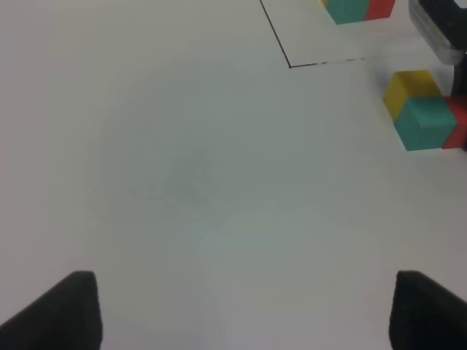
how far left-right is the teal cube at [427, 124] relative to the hand
(A) 19 centimeters right
(B) 19 centimeters left
Answer: A
The teal cube at [427, 124] is how far from the camera?
(A) 44 centimeters
(B) 82 centimeters
Answer: A
